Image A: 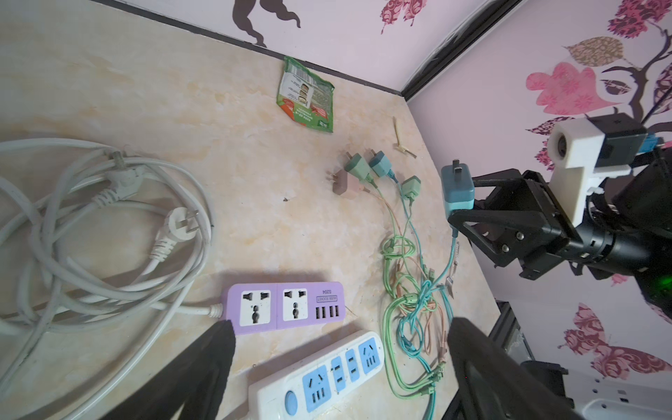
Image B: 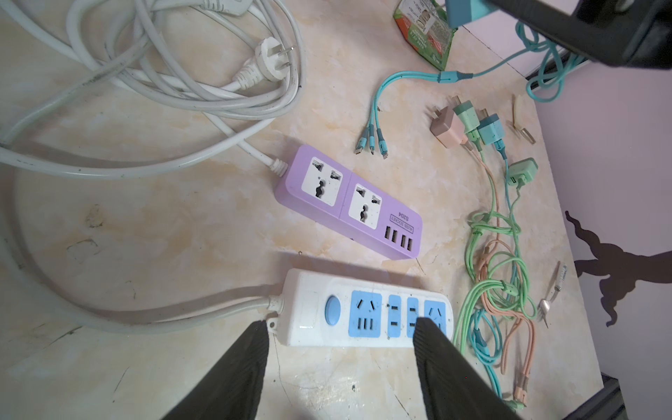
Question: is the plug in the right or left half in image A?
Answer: Left

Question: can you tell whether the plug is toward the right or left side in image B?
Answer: Right

